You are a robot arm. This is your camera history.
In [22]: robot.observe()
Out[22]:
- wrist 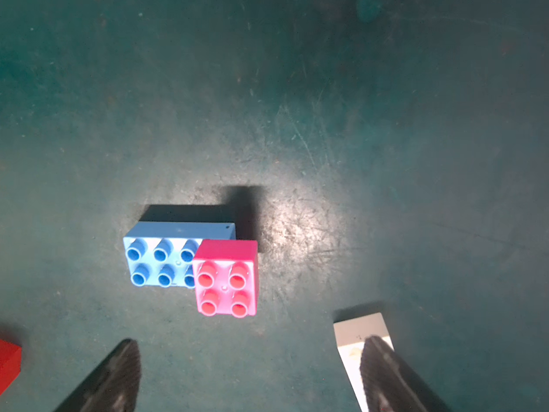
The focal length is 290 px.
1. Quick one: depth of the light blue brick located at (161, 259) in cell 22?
about 166 mm
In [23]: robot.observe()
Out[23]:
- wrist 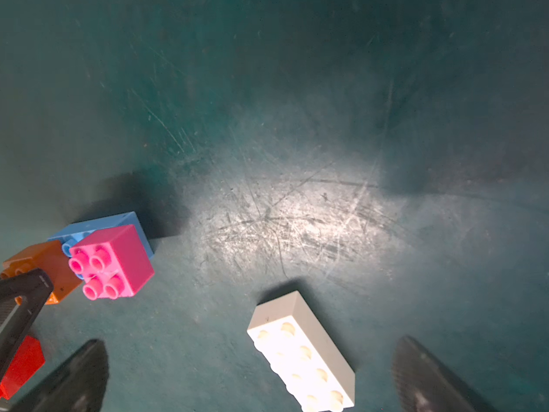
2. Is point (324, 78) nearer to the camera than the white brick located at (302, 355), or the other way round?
point (324, 78)
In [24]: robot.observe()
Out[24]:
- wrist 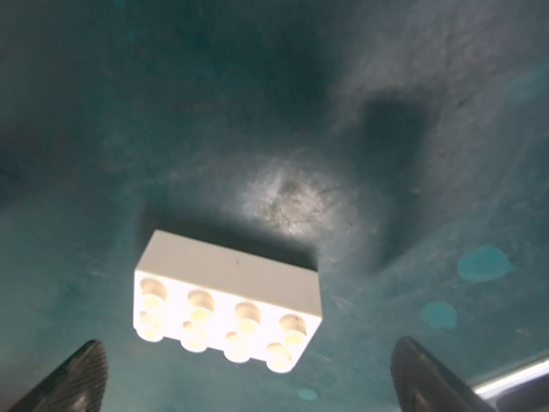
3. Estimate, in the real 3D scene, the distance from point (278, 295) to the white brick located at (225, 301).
about 18 mm
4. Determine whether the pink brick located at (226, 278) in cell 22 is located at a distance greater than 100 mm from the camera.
yes
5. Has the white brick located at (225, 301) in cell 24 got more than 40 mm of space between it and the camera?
yes
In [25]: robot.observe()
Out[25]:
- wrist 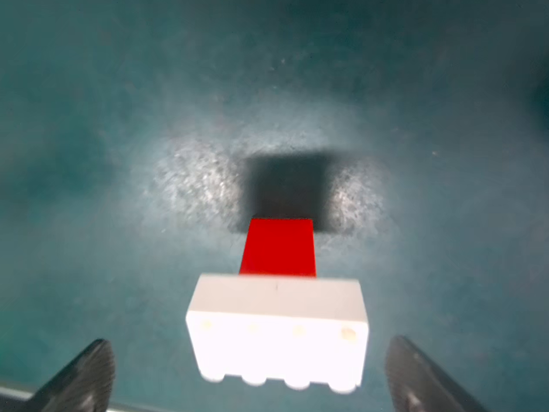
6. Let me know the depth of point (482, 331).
about 188 mm
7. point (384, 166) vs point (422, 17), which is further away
point (384, 166)
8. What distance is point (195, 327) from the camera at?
about 111 mm
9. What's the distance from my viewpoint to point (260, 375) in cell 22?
about 233 mm
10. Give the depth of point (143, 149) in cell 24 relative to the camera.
about 90 mm
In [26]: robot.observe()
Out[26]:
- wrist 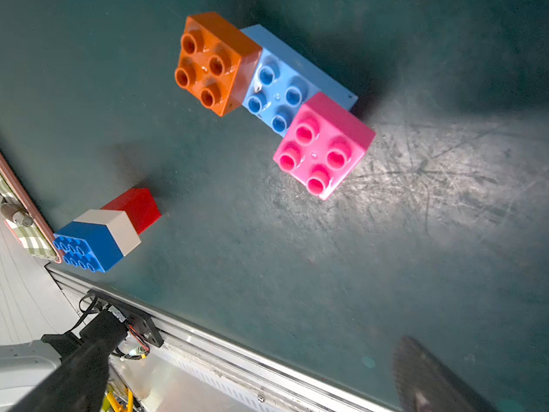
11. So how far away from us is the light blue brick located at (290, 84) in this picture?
about 142 mm
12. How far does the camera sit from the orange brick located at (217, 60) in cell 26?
about 130 mm
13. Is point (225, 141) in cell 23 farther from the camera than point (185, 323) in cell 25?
no
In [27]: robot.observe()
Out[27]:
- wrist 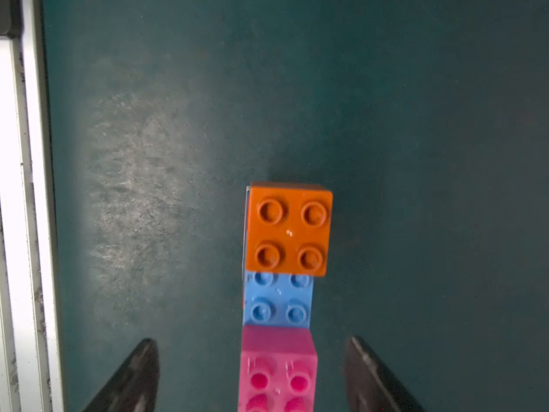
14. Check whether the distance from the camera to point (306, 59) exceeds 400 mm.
no
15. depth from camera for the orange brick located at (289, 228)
about 115 mm
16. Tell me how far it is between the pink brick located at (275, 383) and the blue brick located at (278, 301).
about 31 mm
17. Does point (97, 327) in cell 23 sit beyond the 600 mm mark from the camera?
no
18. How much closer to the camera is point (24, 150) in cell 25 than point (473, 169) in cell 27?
155 mm
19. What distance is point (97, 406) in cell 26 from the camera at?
about 90 mm
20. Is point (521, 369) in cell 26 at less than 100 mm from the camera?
no
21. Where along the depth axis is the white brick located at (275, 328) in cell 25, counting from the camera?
about 109 mm
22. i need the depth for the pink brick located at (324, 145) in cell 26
about 128 mm
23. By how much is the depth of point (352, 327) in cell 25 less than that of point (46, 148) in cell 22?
58 mm
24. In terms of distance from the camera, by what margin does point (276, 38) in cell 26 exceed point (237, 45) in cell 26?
about 23 mm
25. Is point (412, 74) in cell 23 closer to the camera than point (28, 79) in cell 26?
yes
